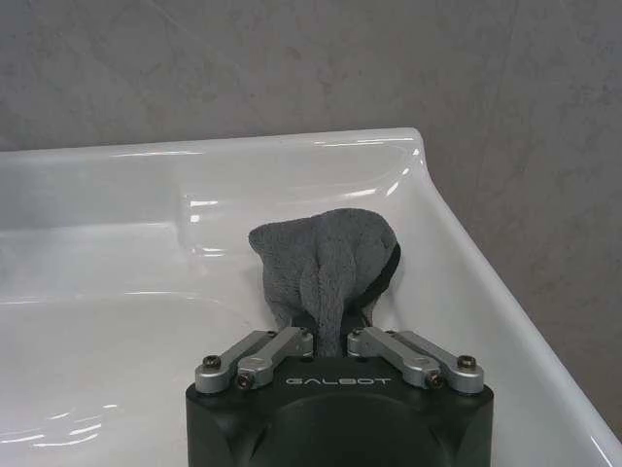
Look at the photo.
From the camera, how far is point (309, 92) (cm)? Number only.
32.5
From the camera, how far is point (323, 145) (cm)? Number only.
32.7
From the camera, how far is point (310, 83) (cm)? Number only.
32.1
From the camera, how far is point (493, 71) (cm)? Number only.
32.6
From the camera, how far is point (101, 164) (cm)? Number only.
32.0
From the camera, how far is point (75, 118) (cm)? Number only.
32.2
